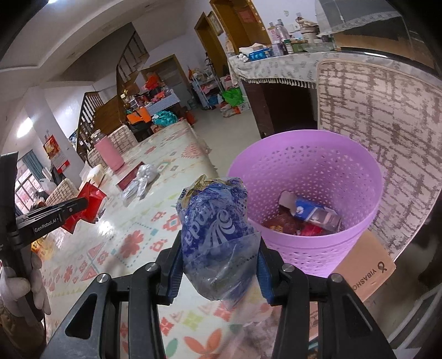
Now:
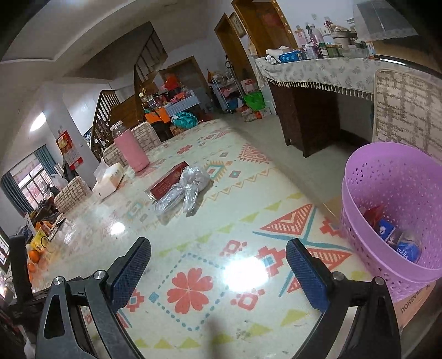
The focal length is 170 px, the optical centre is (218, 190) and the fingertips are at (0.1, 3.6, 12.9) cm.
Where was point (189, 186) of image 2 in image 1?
[142, 179]
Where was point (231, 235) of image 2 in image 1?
[159, 209]
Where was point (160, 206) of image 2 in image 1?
[124, 194]
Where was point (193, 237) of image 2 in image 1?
[139, 212]
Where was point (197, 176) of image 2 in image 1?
[147, 171]
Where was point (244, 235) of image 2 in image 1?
[166, 208]
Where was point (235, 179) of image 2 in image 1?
[173, 171]
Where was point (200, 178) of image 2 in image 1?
[149, 173]
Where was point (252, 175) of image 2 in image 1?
[184, 168]
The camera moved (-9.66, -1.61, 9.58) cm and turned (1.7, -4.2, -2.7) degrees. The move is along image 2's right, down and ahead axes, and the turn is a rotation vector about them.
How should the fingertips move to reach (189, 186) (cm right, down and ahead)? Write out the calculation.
Same point in image 1: (142, 179)
Lens distortion: too large to triangulate
Depth by eye ~ 27.1 cm
Right of the camera = (x - centre x) * depth / focal length = (189 - 218) * 27.1 / 170 = -4.6 cm
Down from the camera = (y - centre y) * depth / focal length = (186 - 190) * 27.1 / 170 = -0.6 cm
Offset = (right, down, depth) - fingertips = (-4.6, -0.6, 27.1) - (0.1, 3.6, 12.9) = (-4.7, -4.2, 14.2) cm
Would the fingertips close on that exact spot? no
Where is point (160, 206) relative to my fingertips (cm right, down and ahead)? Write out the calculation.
Same point in image 1: (124, 194)
Lens distortion: too large to triangulate
Depth by eye ~ 26.8 cm
Right of the camera ~ -9.5 cm
Down from the camera ~ 2.5 cm
Offset = (right, down, depth) - fingertips = (-9.5, 2.5, 26.8) - (0.1, 3.6, 12.9) = (-9.6, -1.1, 13.9) cm
Would the fingertips close on that exact spot? no
